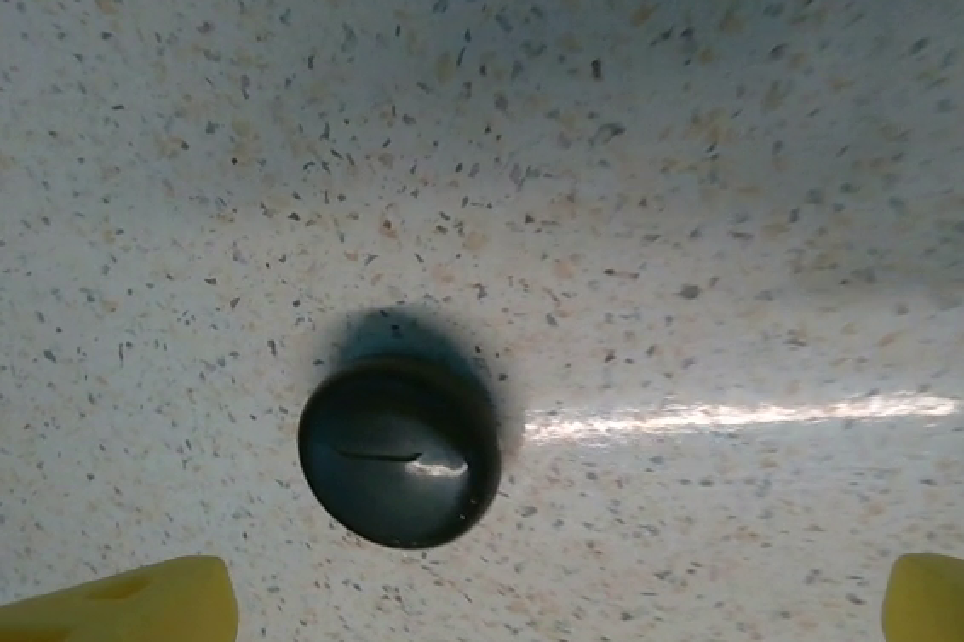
Question: How far am I from the round black case at pixel 401,450, measured at the fingertips? (in millimetres)
Answer: 65

